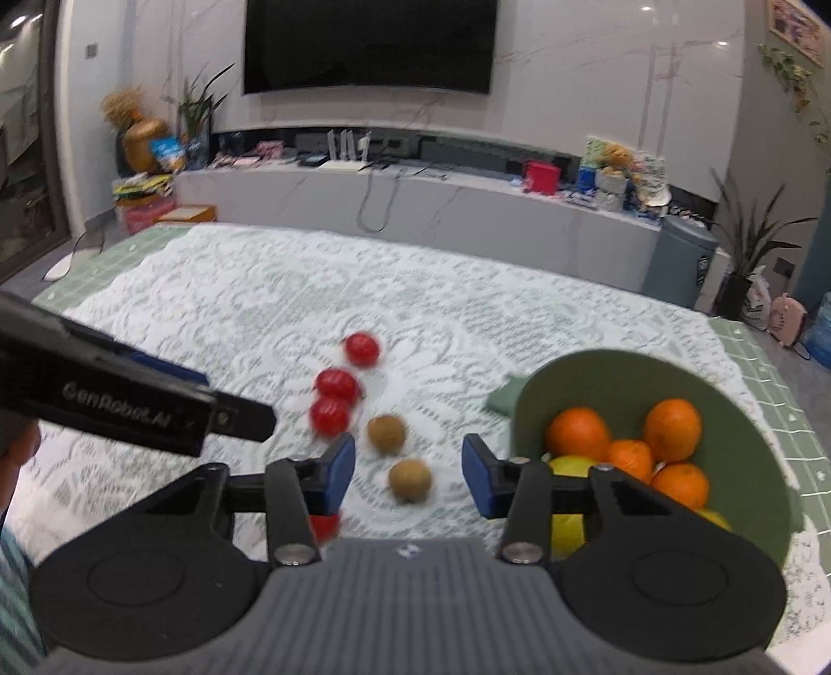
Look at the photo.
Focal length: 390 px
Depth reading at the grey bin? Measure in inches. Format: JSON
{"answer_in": 43.9}
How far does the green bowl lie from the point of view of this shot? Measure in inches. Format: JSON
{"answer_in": 9.8}
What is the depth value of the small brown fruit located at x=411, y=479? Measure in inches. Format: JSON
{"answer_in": 9.0}
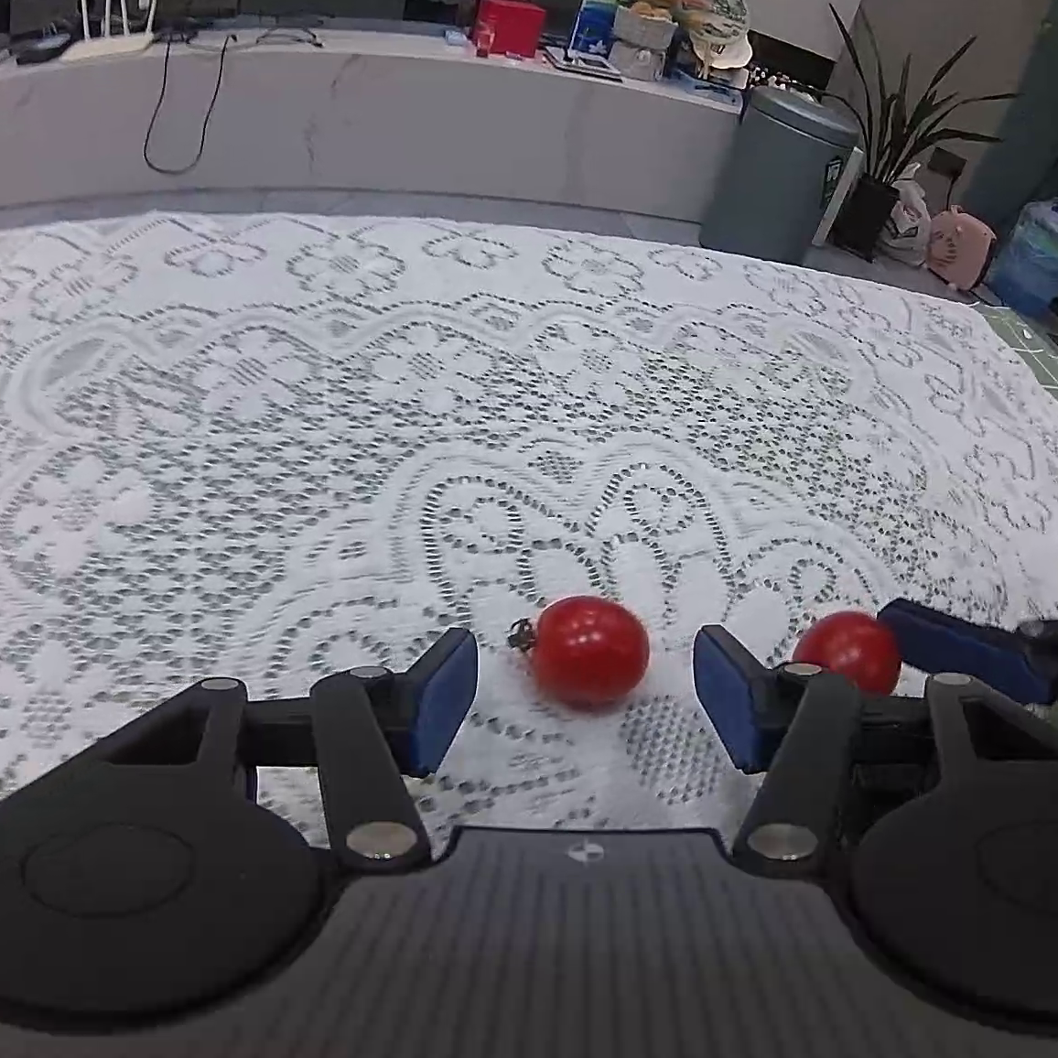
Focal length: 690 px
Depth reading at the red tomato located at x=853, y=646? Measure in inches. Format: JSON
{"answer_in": 6.5}
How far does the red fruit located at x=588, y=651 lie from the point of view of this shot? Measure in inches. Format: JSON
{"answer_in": 6.9}
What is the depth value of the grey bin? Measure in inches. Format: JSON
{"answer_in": 48.9}
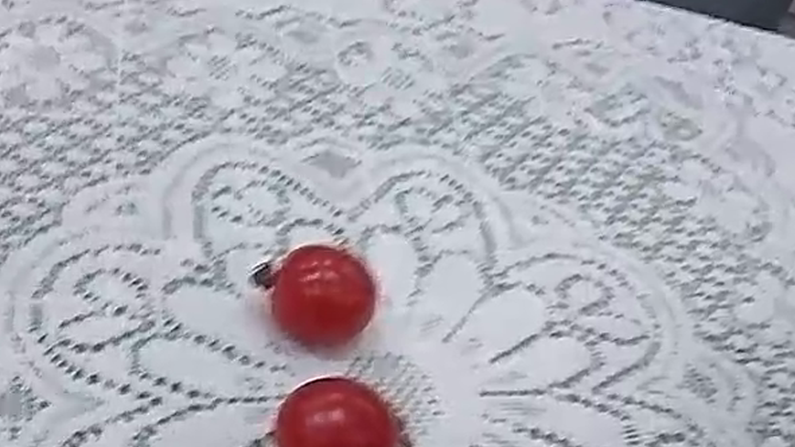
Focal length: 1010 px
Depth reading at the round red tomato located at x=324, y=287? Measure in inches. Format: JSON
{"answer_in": 11.5}
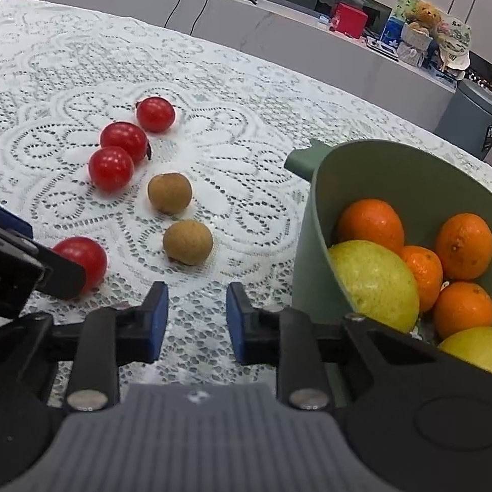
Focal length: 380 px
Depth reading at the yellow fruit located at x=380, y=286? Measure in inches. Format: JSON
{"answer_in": 6.3}
